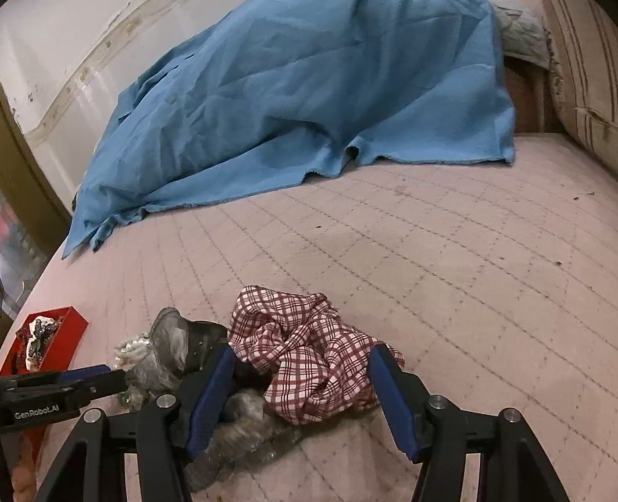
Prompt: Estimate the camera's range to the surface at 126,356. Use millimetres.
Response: roughly 199 millimetres

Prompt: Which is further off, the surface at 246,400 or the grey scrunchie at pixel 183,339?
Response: the grey scrunchie at pixel 183,339

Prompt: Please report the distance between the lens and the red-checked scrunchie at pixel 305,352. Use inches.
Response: roughly 4.5 inches

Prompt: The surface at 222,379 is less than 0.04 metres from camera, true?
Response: no

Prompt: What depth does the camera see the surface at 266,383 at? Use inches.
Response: roughly 4.6 inches

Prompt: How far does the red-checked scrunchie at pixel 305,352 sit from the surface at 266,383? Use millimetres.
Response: roughly 26 millimetres

